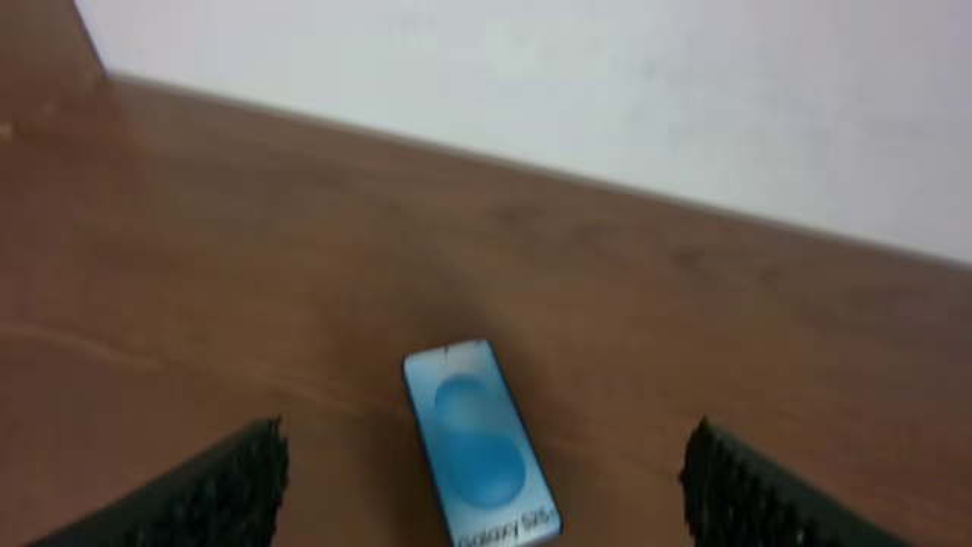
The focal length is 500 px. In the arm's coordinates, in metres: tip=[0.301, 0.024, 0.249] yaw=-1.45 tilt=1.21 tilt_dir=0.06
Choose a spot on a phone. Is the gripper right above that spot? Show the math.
Phone: at (479, 447)
Spot straight below the gripper: below the image
Error right in the image ≈ 0.033 m
Error up in the image ≈ 0.111 m
Image right, in the arm's axes = (cos(yaw), sin(yaw)) = (cos(-1.45), sin(-1.45)) = (0.121, -0.993)
Image up, in the arm's axes = (-sin(yaw), cos(yaw)) = (0.993, 0.121)
Move = error right × image right + error up × image up = 0.033 × (0.121, -0.993) + 0.111 × (0.993, 0.121) = (0.114, -0.019) m
Goal = tip + move = (0.301, 0.024) + (0.114, -0.019) = (0.415, 0.005) m
Length of the move = √(0.114² + (-0.019)²) = 0.116 m
Lined up (within 0.02 m)? 0.116 ≥ 0.02, so no
